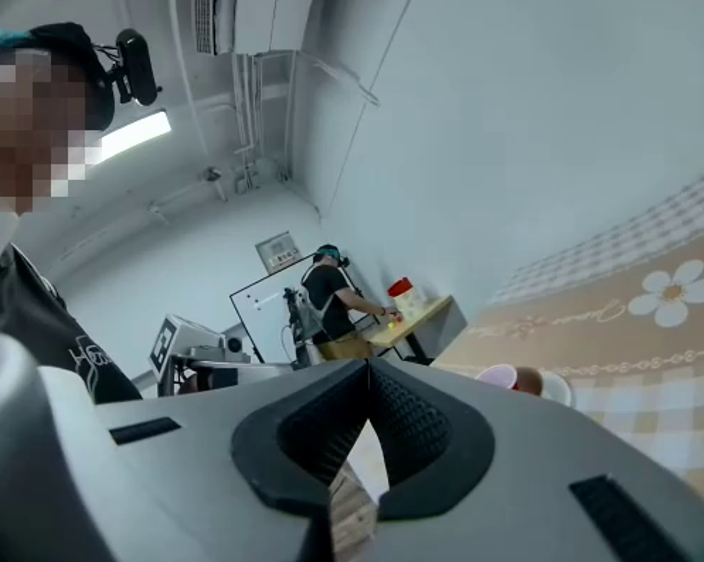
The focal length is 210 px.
Input: I want to know how far the whiteboard at <265, 313> is from the camera.
Output: 2.23 metres.
Input: Taking point <531, 271> as the closer one, how much farther is point <238, 187>?
Output: 1.95 metres.
Input: Is it point <282, 347> or point <327, 94> that's farther from the camera?
Output: Point <282, 347>.
Input: Which is closer to where the photo was taken from, point <402, 128> or point <237, 142>?
Output: Point <402, 128>.
Input: Distance, point <472, 395> to the whiteboard at <265, 313>?
Output: 2.39 metres.
